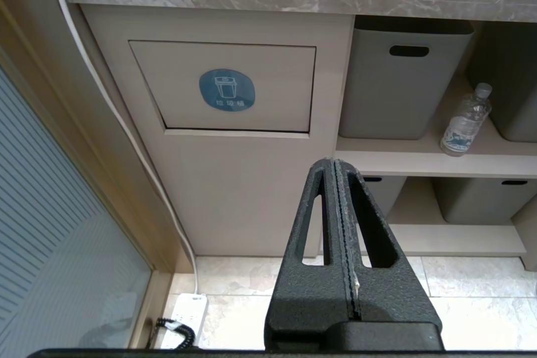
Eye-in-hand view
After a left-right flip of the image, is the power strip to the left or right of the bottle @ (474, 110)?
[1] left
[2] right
2
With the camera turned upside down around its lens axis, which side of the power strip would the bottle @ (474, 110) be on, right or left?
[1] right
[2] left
2
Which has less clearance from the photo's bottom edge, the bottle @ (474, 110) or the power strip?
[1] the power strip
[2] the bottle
1
